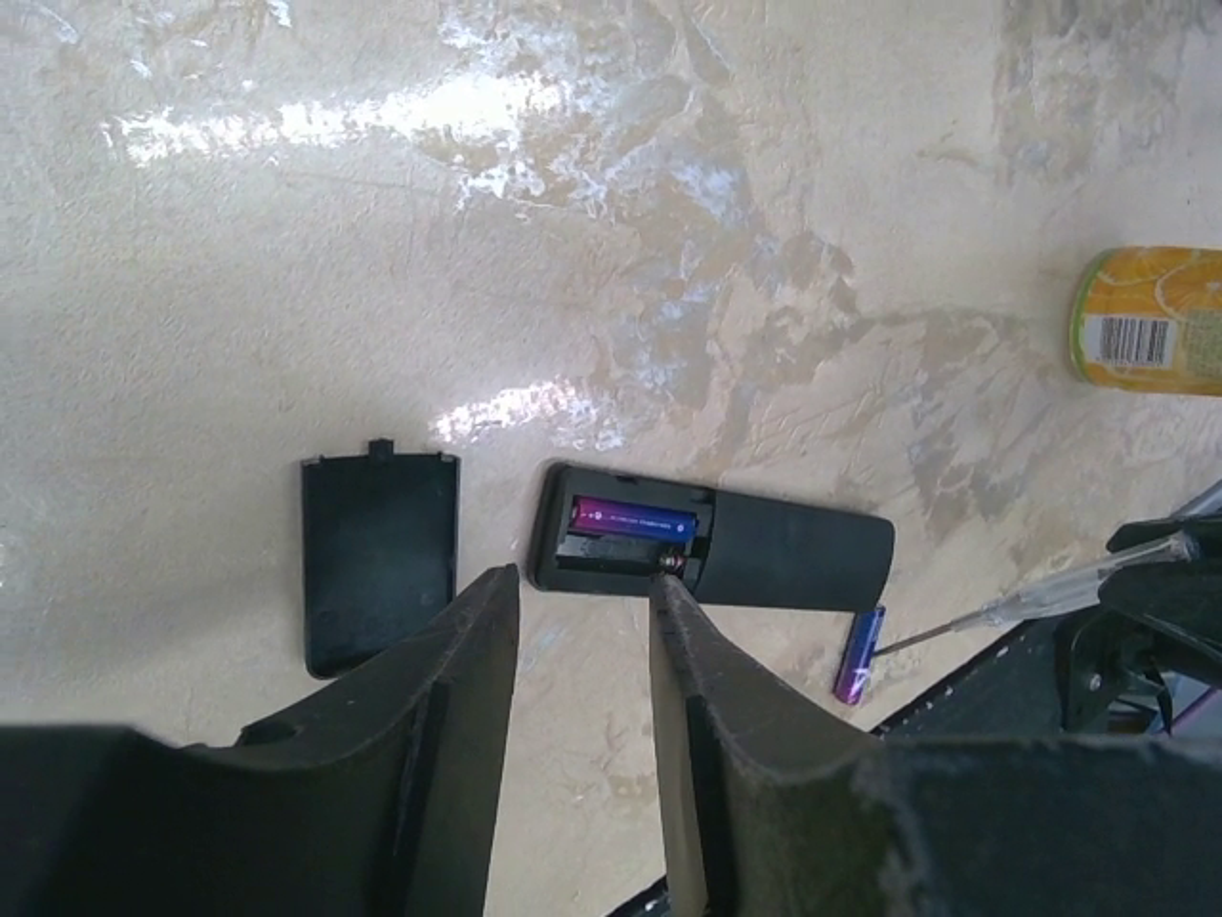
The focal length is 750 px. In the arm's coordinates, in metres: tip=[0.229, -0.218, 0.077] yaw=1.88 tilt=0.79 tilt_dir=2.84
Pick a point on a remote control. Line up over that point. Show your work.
Remote control: at (764, 554)
Spot straight below the gripper: (468, 507)
Gap right in the picture: about 0.098 m
Gap up in the picture: about -0.028 m
Picture right, in the arm's axes = (cos(yaw), sin(yaw)) = (cos(1.88), sin(1.88)) = (-0.304, 0.953)
Picture up, in the arm's axes = (-sin(yaw), cos(yaw)) = (-0.953, -0.304)
Move = gap right * picture right + gap up * picture up = 0.098 * (-0.304, 0.953) + (-0.028) * (-0.953, -0.304) = (-0.003, 0.102) m
Goal = tip + move = (0.229, -0.218) + (-0.003, 0.102) = (0.226, -0.116) m
Length of the move = sqrt((-0.003)^2 + 0.102^2) = 0.102 m
Lined up to begin with (within 0.02 m)? 0.102 >= 0.02, so no
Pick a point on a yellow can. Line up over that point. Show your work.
Yellow can: at (1152, 321)
Spot straight below the gripper: (468, 507)
Gap right in the picture: about 0.289 m
Gap up in the picture: about 0.048 m
Picture right, in the arm's axes = (cos(yaw), sin(yaw)) = (cos(1.88), sin(1.88)) = (-0.304, 0.953)
Picture up, in the arm's axes = (-sin(yaw), cos(yaw)) = (-0.953, -0.304)
Move = gap right * picture right + gap up * picture up = 0.289 * (-0.304, 0.953) + 0.048 * (-0.953, -0.304) = (-0.134, 0.261) m
Goal = tip + move = (0.229, -0.218) + (-0.134, 0.261) = (0.095, 0.043) m
Length of the move = sqrt((-0.134)^2 + 0.261^2) = 0.293 m
Lined up to begin with (within 0.02 m)? 0.293 >= 0.02, so no
